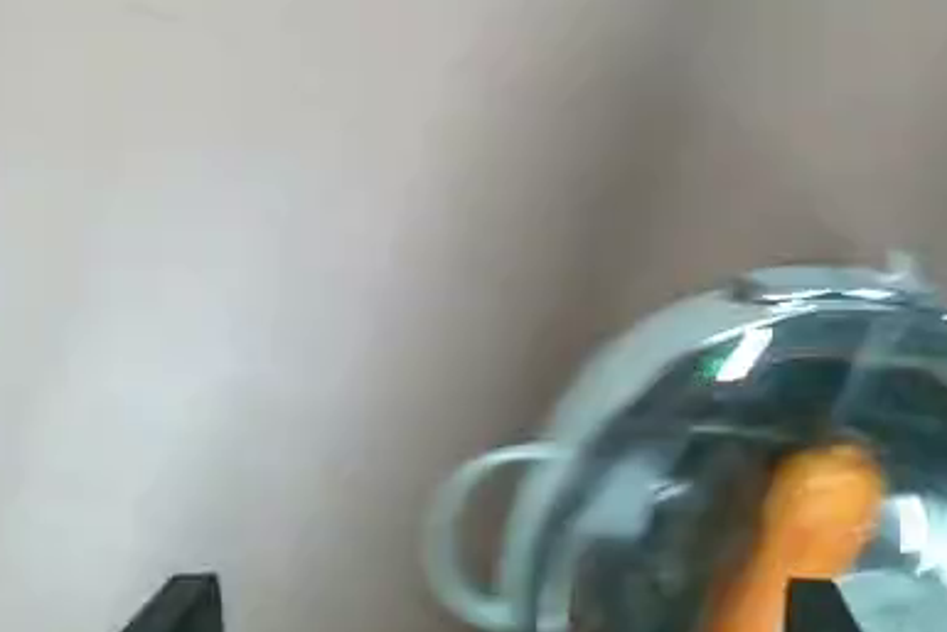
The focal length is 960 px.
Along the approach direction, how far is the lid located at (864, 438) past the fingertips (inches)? Looks like 9.5 in.
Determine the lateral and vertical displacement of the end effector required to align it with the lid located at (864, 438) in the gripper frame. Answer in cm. The gripper should go 13.2 cm right and 4.6 cm down.
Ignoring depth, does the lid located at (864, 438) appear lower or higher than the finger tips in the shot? The lid located at (864, 438) is higher in the shot.
